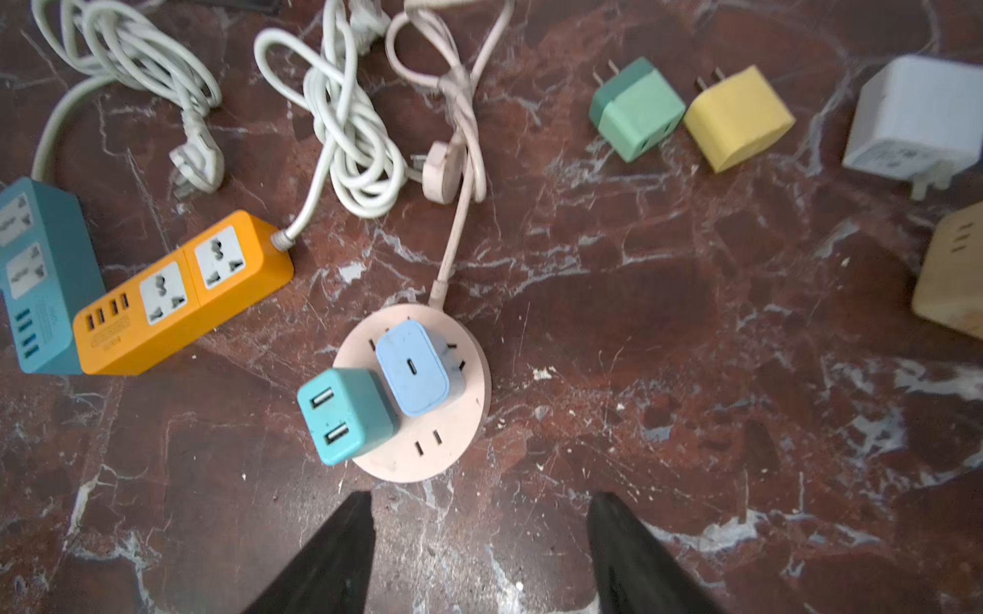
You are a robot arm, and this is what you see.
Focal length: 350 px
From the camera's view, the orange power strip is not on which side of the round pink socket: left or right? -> Right
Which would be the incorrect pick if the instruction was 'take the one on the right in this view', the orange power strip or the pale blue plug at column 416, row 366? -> The orange power strip
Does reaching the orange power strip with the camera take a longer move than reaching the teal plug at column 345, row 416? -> Yes
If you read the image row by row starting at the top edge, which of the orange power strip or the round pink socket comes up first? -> The orange power strip
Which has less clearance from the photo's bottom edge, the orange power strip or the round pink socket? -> The round pink socket
